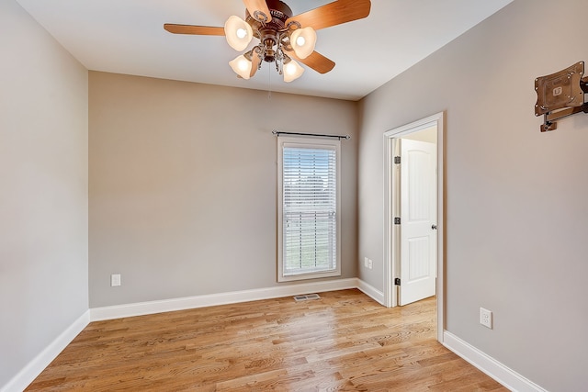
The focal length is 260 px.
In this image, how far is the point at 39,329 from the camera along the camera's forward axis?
1969mm

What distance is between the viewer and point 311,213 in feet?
11.3

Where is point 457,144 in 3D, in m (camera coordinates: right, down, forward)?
(1.35, -0.42, 2.16)

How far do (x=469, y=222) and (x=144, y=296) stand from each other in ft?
10.7

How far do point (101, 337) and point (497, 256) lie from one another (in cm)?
339

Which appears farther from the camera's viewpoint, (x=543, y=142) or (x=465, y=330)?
(x=465, y=330)

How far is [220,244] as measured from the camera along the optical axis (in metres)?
3.10

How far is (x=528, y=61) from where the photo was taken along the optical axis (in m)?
1.66

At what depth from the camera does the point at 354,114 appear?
364 centimetres

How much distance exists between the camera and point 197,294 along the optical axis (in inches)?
119

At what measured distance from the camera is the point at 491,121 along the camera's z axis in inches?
74.5

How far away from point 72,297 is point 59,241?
1.92ft

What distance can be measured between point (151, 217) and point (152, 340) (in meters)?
1.23

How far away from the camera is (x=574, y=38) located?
1.45 m

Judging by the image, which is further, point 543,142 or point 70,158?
point 70,158

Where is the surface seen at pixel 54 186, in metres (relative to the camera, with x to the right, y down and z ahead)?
(-1.98, -0.08, 2.17)

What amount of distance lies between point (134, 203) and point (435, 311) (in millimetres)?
3520

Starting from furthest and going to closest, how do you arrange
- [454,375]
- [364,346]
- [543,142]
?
[364,346], [454,375], [543,142]

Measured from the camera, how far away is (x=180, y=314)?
286 cm

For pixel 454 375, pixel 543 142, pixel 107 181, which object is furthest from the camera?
pixel 107 181

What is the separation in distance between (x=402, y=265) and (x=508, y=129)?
5.96ft

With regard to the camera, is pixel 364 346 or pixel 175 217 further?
pixel 175 217

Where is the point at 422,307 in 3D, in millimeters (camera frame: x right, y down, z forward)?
(1501, 1302, 3061)
